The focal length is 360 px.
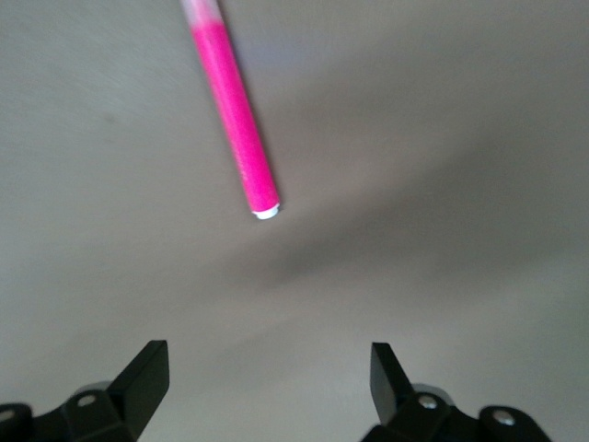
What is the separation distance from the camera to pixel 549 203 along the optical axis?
0.667 feet

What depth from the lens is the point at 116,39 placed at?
16.7 centimetres

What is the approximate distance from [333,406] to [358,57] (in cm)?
23.5

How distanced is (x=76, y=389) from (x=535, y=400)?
13.23 inches

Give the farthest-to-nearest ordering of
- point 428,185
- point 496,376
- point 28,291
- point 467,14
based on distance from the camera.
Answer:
point 496,376, point 28,291, point 428,185, point 467,14

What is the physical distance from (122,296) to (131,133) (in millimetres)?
104

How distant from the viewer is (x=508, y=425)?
0.306 feet

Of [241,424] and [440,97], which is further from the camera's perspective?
[241,424]

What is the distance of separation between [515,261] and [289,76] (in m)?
0.174

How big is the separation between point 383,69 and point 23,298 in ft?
0.827

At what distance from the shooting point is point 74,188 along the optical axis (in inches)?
7.67

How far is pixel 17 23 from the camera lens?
0.164 meters

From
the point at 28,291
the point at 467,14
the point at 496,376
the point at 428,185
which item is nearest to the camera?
the point at 467,14

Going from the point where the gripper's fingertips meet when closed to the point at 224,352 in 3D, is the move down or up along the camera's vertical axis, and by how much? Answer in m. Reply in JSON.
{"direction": "down", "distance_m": 0.028}

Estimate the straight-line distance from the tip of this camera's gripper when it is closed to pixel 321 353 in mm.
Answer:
89

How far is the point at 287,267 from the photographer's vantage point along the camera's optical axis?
21.7 centimetres

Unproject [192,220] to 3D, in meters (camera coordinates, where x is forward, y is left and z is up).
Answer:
(0.204, 0.060, 0.001)

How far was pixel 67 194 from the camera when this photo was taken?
0.644 feet

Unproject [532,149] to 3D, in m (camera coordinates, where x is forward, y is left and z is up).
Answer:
(0.191, -0.127, 0.039)

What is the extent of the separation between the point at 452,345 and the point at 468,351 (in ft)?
0.044

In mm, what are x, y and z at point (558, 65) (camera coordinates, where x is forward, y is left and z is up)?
(175, -130, 78)

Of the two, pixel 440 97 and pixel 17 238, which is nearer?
pixel 440 97

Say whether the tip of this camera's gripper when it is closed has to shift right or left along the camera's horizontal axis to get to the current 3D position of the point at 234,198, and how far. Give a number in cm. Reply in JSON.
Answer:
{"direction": "left", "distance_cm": 2.4}

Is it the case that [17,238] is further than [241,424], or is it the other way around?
[241,424]

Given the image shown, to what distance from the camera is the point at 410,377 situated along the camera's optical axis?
25.3 centimetres

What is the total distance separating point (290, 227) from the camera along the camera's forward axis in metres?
0.207

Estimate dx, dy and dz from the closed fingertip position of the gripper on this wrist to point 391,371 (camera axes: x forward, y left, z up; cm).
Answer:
(-4.0, -4.4, 0.8)
